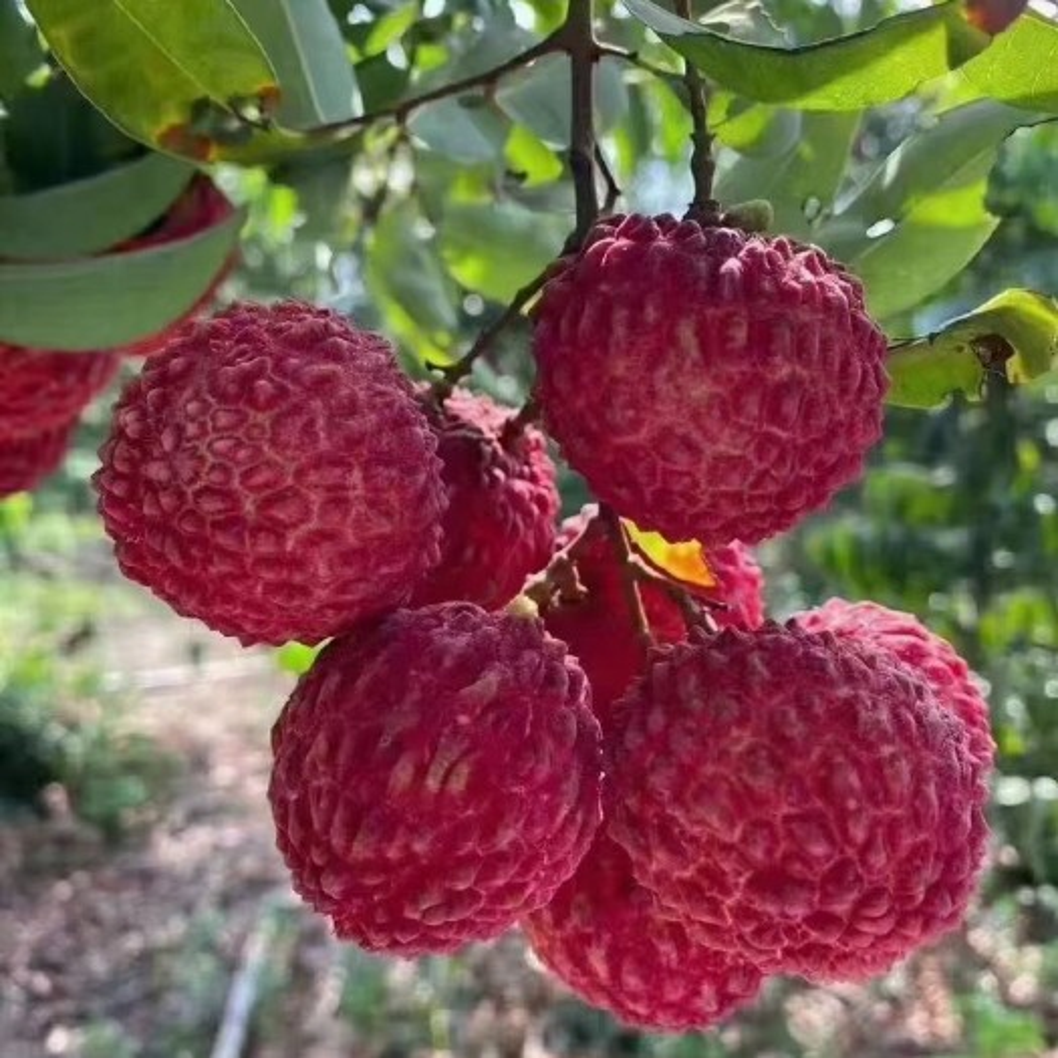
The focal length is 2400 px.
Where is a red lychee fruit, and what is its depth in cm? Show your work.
Position in the image: (797, 801)
Endpoints: (623, 700), (966, 901)
Size in pixels = √((966 − 623)² + (901 − 700)²) = 398 px
Real size ≈ 3.8 cm
Distance = focal length × real size ÷ size in pixels = 2400 × 3.8 ÷ 398 = 22.9 cm
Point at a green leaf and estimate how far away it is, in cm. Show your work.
Position in the image: (923, 208)
Endpoints: (865, 285), (1002, 105)
Size in pixels = √((1002 − 865)² + (285 − 105)²) = 226 px
Real size ≈ 2.5 cm
Distance = focal length × real size ÷ size in pixels = 2400 × 2.5 ÷ 226 = 26.5 cm
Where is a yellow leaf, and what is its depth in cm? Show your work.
Position in the image: (672, 557)
Endpoints: (621, 520), (714, 581)
Size in pixels = √((714 − 621)² + (581 − 520)²) = 111 px
Real size ≈ 1.2 cm
Distance = focal length × real size ÷ size in pixels = 2400 × 1.2 ÷ 111 = 25.9 cm
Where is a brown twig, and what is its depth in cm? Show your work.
Position in the image: (444, 89)
Endpoints: (307, 134), (563, 43)
Size in pixels = √((563 − 307)² + (134 − 43)²) = 272 px
Real size ≈ 3.0 cm
Distance = focal length × real size ÷ size in pixels = 2400 × 3.0 ÷ 272 = 26.5 cm
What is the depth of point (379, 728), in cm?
22.9
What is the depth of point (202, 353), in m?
0.23
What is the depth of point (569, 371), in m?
0.23
